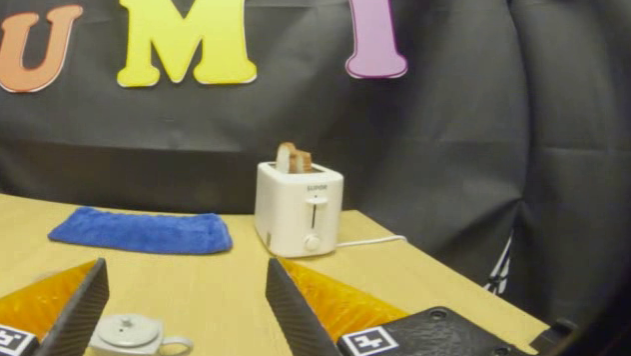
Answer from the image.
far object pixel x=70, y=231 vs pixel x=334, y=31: Pixel x=334, y=31.
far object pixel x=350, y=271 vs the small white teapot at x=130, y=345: Pixel x=350, y=271.
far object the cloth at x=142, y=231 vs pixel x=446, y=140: Pixel x=446, y=140.
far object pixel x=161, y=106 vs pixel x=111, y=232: Pixel x=161, y=106.
